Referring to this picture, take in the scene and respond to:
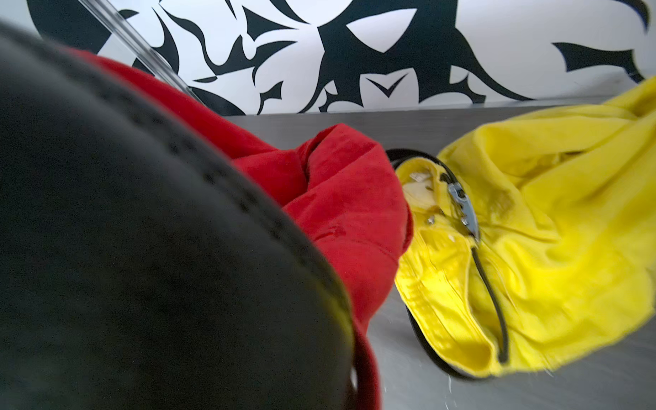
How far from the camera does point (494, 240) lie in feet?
1.05

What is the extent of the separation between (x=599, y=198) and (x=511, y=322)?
0.525 ft

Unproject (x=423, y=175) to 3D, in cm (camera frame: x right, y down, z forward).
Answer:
(15.1, -4.3, 39.0)

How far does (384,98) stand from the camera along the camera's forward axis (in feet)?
1.80

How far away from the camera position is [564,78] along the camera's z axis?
40.8 centimetres

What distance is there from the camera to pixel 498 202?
0.32 meters

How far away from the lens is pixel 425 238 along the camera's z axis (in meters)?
0.37

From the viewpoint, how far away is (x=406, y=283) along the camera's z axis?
351 mm

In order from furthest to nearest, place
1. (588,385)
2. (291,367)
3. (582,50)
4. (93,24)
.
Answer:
(93,24), (582,50), (588,385), (291,367)

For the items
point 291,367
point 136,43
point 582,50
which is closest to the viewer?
point 291,367

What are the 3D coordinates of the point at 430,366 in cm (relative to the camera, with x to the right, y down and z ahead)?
(14.2, 21.0, 33.7)

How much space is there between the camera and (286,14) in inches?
17.84

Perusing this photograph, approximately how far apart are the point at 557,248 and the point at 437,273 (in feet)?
0.44

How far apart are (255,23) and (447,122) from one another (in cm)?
42.7

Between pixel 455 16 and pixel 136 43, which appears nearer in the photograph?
pixel 455 16

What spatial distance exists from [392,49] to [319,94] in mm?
202

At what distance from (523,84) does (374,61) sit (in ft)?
0.86

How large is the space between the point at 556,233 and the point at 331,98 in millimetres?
488

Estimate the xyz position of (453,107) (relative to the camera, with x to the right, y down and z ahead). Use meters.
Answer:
(0.255, -0.185, 0.505)

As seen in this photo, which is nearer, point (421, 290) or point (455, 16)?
point (421, 290)

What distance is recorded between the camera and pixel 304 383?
0.197ft

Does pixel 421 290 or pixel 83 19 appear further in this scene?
pixel 83 19

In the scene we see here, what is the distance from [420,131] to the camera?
0.49 m
